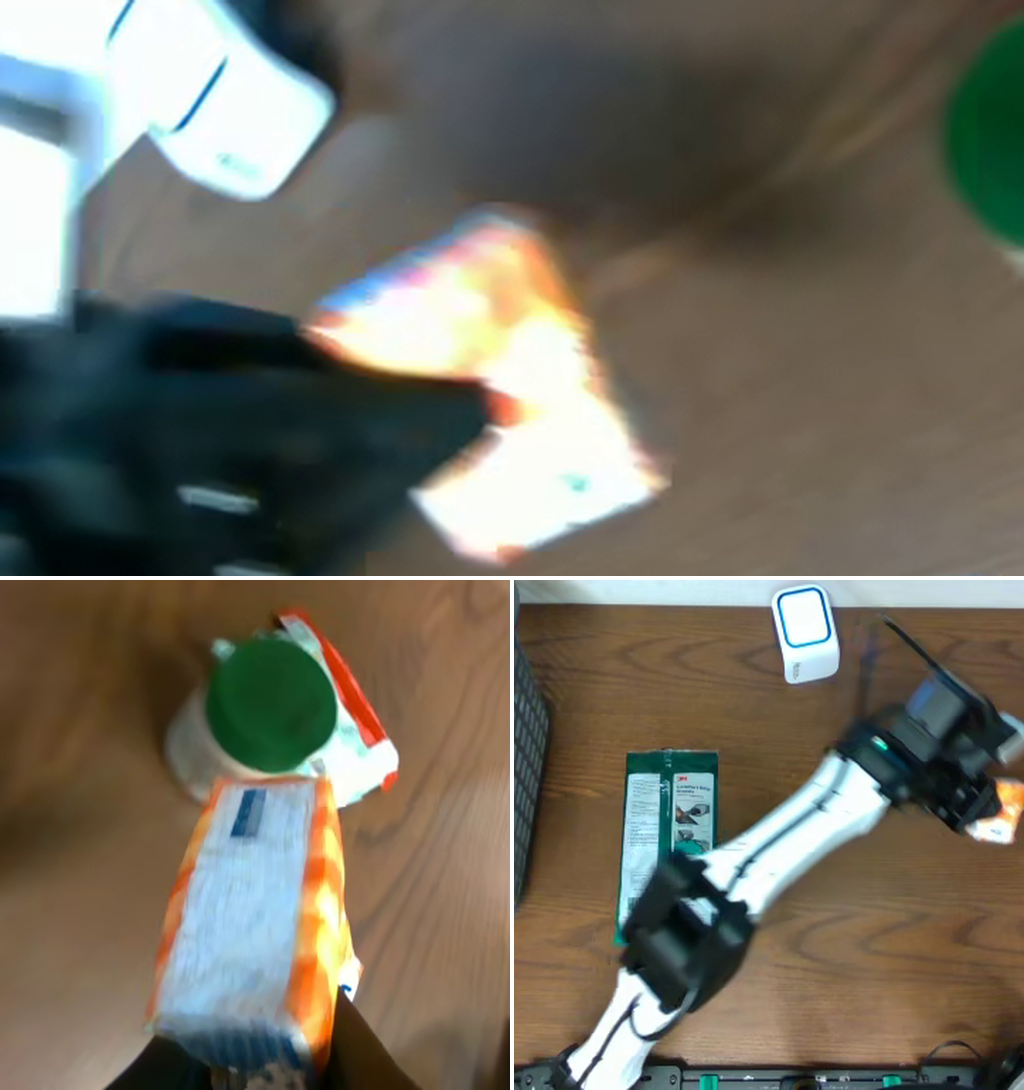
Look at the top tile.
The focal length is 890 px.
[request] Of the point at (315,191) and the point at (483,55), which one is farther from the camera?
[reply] The point at (315,191).
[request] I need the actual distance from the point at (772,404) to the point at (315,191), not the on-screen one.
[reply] 33.4 cm.
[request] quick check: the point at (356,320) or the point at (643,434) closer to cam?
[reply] The point at (356,320).
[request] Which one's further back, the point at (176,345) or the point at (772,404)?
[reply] The point at (772,404).
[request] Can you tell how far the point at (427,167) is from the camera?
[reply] 50.4 cm.
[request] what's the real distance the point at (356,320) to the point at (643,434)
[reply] 20.2 cm.
